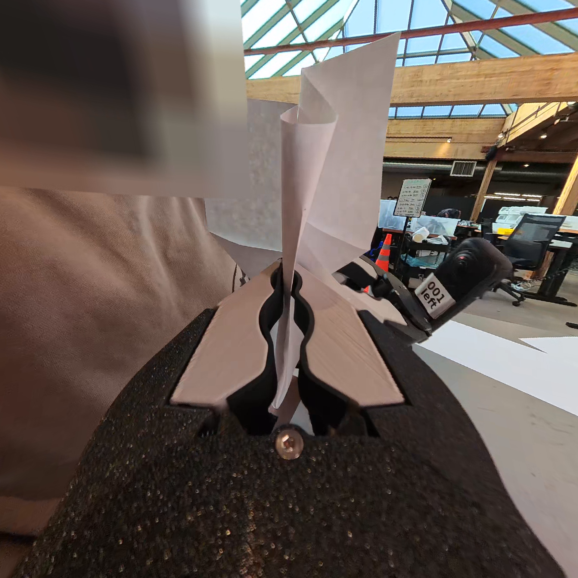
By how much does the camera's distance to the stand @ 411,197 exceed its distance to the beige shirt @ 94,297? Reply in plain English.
Around 77.2 inches deeper.
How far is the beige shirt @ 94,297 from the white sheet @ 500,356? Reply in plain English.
roughly 26.2 inches
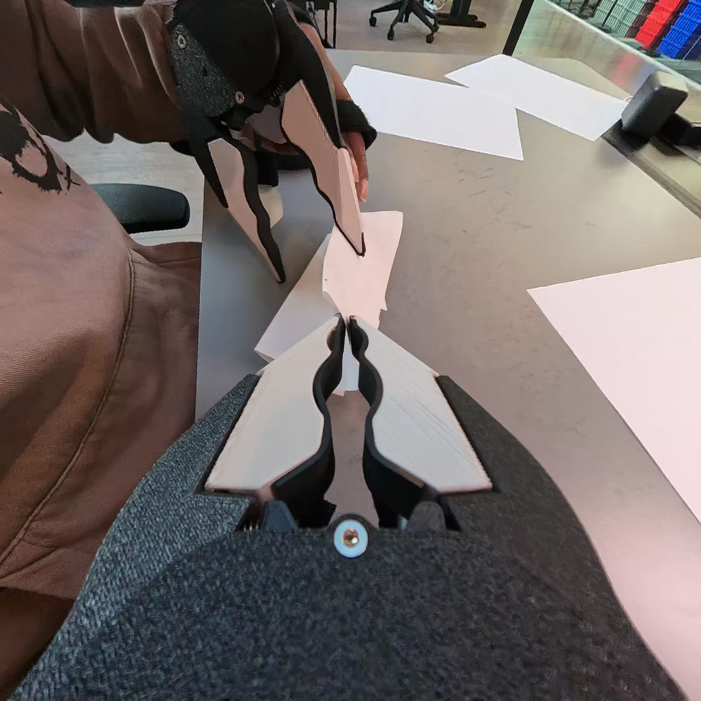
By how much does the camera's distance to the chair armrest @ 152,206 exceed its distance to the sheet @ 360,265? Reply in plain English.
Around 6.9 inches deeper.
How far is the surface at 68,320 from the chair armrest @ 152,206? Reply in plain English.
roughly 11.1 inches
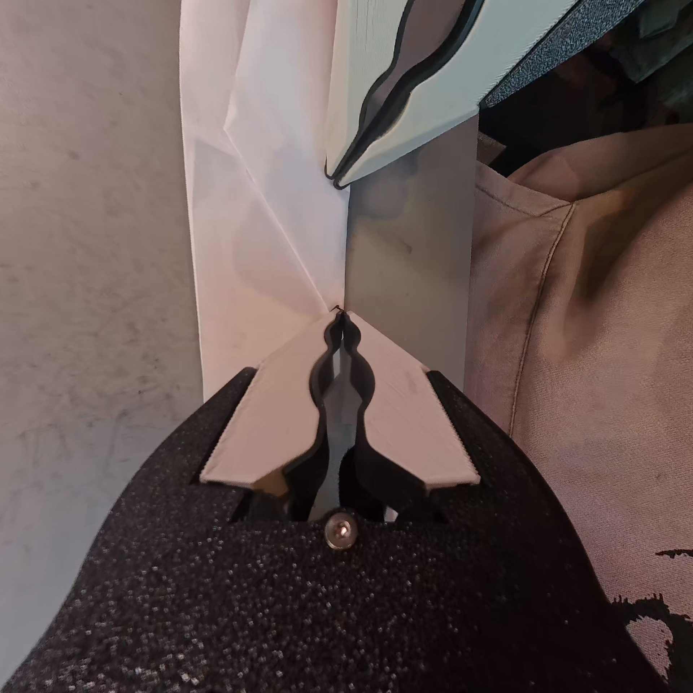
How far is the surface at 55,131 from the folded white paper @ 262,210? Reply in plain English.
roughly 3.0 inches
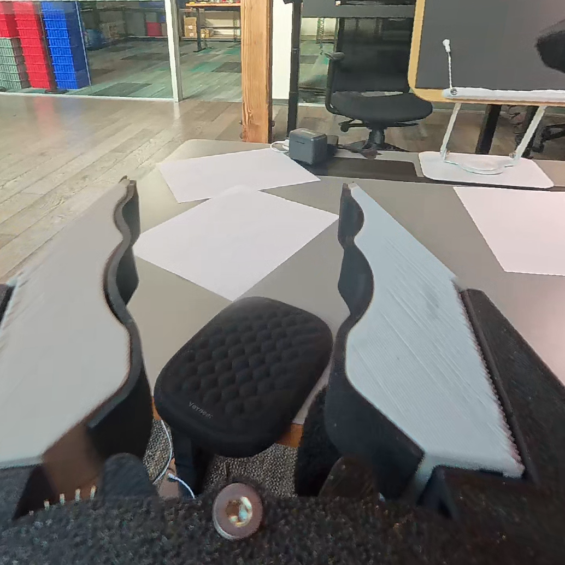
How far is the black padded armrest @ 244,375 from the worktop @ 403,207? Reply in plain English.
roughly 18.5 inches
